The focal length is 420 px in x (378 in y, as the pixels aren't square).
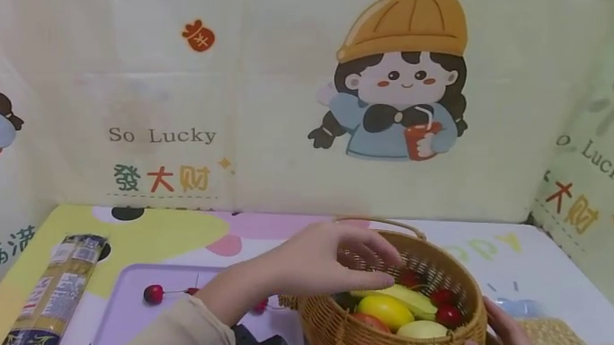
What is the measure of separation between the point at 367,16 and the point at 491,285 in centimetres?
53.3

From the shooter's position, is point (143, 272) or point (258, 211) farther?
point (258, 211)

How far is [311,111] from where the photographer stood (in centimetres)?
78.9

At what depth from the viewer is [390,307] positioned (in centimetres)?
64.7

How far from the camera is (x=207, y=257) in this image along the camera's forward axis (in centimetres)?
73.1

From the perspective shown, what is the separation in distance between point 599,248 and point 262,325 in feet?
1.927

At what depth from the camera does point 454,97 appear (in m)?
0.794

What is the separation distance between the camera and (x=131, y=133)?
2.502 ft

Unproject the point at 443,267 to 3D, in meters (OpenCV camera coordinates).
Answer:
(0.188, 0.149, 0.660)

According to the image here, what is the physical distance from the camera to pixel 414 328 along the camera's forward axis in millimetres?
609

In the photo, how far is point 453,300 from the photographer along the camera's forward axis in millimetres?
641

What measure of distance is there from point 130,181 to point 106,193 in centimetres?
6.8

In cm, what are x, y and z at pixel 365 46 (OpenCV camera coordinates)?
(9.6, -23.8, 72.6)

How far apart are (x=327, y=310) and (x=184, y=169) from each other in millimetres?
437

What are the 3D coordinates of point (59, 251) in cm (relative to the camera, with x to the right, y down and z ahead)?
(-43.4, 15.9, 67.4)

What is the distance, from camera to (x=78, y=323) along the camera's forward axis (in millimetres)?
591

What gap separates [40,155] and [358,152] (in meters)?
0.634

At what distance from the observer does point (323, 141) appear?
822 mm

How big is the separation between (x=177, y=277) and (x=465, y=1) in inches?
26.54
